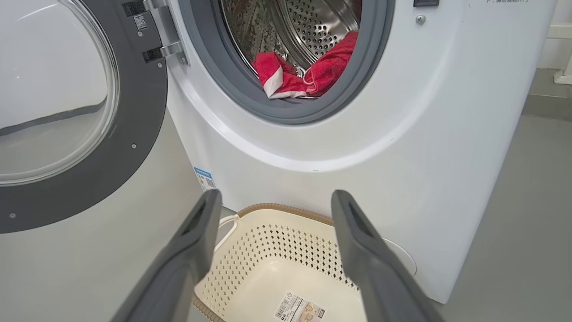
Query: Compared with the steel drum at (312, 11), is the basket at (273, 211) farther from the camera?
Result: nope
